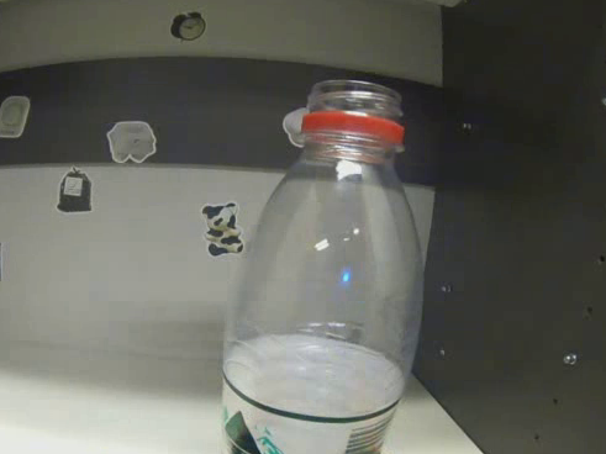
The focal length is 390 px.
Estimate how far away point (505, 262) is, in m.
0.242
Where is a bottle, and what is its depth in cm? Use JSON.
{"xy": [327, 288], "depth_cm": 10.4}
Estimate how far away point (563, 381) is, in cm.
17.2
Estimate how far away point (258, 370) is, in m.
0.108
